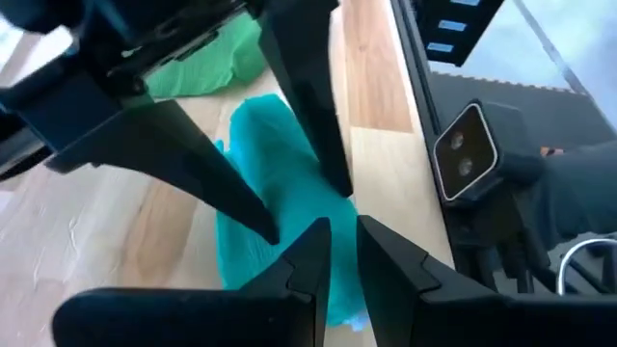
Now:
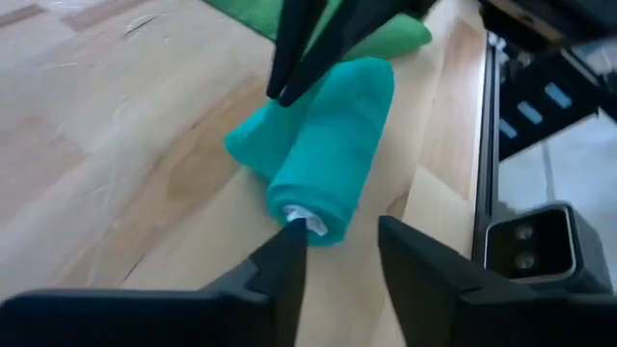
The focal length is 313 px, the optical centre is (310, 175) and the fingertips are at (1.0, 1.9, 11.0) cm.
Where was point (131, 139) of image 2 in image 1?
[94, 250]
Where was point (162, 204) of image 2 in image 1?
[141, 286]
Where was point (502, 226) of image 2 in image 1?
[442, 141]
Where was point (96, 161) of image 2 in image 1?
[75, 283]
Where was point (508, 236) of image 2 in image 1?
[449, 149]
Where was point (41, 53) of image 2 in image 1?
out of view
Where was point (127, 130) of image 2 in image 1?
[88, 245]
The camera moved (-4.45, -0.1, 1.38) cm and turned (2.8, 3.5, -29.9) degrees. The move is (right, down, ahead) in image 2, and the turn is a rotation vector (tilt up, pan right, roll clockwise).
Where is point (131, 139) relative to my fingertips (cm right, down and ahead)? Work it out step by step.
In image 1: (94, 250)
Lens distortion: small
Without the rotation = (94, 250) rotated by (-2.8, -3.5, 29.9) degrees = (51, 140)
Parallax in x = 51 - 131 = -80 px
Pixels from centre = 51 - 310 = -259 px
Depth = (focal length * move right - pixels from centre * move ahead) / parallax = (313 * (-4.45) - (-259) * 1.38) / (-80) = (-1392.85 - (-357.42)) / (-80) = -1035.43 / (-80) = 12.9 cm
Right of the camera = (x - centre x) * depth / focal length = (131 - 310) * 12.9 / 313 = -7.4 cm
Down from the camera = (y - centre y) * depth / focal length = (139 - 175) * 12.9 / 313 = -1.5 cm
Offset = (right, down, depth) - fingertips = (-7.4, -1.5, 12.9) - (1.0, 1.9, 11.0) = (-8.4, -3.4, 1.9) cm
Between the fingers? no
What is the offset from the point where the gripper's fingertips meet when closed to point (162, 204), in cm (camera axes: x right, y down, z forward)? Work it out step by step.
In image 1: (141, 286)
Lens distortion: small
Without the rotation = (141, 286) rotated by (-2.8, -3.5, 29.9) degrees = (75, 198)
Parallax in x = 75 - 162 = -87 px
Pixels from centre = 75 - 310 = -235 px
Depth = (focal length * move right - pixels from centre * move ahead) / parallax = (313 * (-4.45) - (-235) * 1.38) / (-87) = (-1392.85 - (-324.3)) / (-87) = -1068.55 / (-87) = 12.3 cm
Right of the camera = (x - centre x) * depth / focal length = (162 - 310) * 12.3 / 313 = -5.8 cm
Down from the camera = (y - centre y) * depth / focal length = (204 - 175) * 12.3 / 313 = 1.1 cm
Offset = (right, down, depth) - fingertips = (-5.8, 1.1, 12.3) - (1.0, 1.9, 11.0) = (-6.8, -0.8, 1.3) cm
Between the fingers? no
